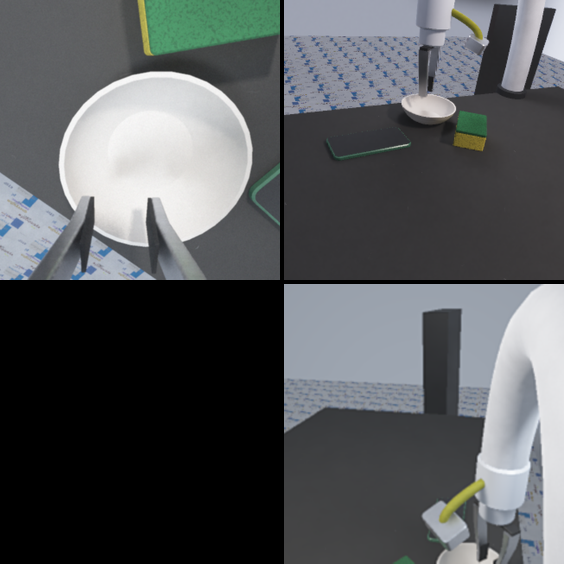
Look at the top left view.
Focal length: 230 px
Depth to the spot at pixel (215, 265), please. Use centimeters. 24 centimeters
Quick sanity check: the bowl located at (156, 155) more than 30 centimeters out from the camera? Nope
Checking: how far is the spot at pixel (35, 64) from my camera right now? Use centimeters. 16 centimeters
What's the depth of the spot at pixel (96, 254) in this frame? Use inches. 54 inches
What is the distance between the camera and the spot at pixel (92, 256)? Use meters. 1.37 meters
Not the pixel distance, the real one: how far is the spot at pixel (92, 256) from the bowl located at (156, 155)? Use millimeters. 1399 millimeters
